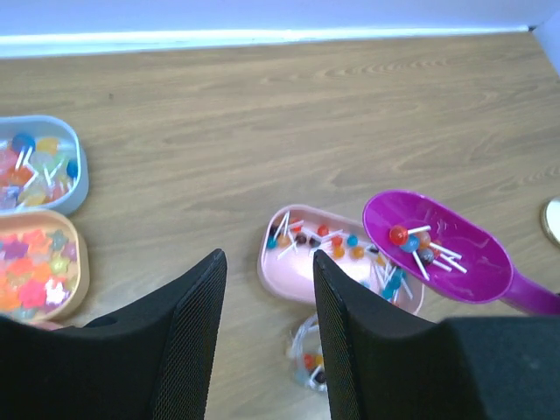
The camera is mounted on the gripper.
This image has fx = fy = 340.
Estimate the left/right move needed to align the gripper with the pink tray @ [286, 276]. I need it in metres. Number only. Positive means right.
0.011
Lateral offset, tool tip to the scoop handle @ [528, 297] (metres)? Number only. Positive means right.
0.192
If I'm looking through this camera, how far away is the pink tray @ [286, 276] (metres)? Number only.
0.397
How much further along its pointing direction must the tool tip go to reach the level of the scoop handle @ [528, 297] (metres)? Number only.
0.034
